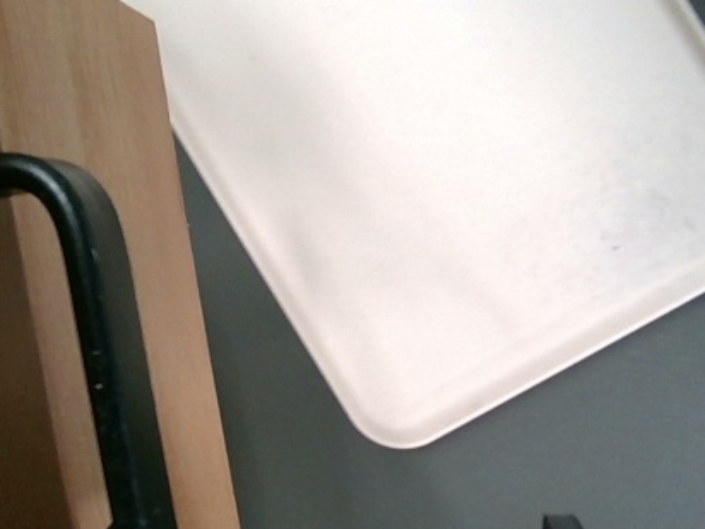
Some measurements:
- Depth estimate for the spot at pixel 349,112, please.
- 39.1 cm.
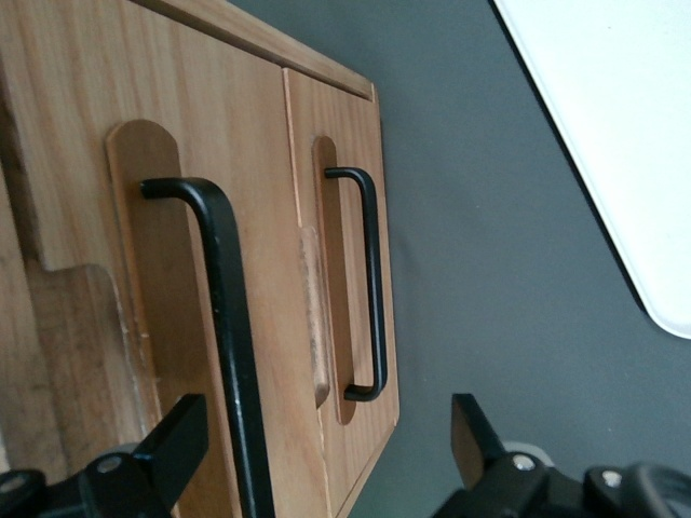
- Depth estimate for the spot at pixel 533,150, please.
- 35.2 cm.
